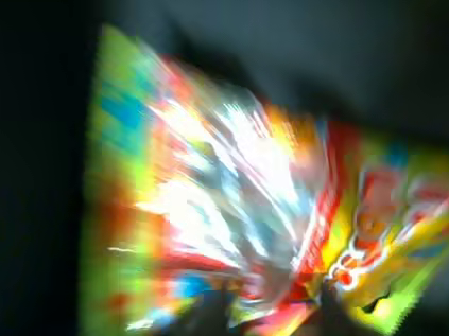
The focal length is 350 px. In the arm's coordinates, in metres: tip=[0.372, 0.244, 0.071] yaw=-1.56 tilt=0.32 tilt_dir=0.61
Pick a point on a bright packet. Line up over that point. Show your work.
Bright packet: pixel (282, 197)
Where the gripper would land: (292, 235)
Offset right in the picture ≈ -0.005 m
Offset up in the picture ≈ 0.016 m
Picture right, in the arm's axes = (cos(yaw), sin(yaw)) = (cos(-1.56), sin(-1.56)) = (0.011, -1.000)
Picture up, in the arm's axes = (-sin(yaw), cos(yaw)) = (1.000, 0.011)
Move = offset right × picture right + offset up × picture up = -0.005 × (0.011, -1.000) + 0.016 × (1.000, 0.011) = (0.016, 0.005) m
New position = tip + move = (0.372, 0.244) + (0.016, 0.005) = (0.388, 0.249) m
Distance to move = √(0.016² + 0.005²) = 0.017 m
Lined up already (within 0.02 m)? 0.017 < 0.02, so yes
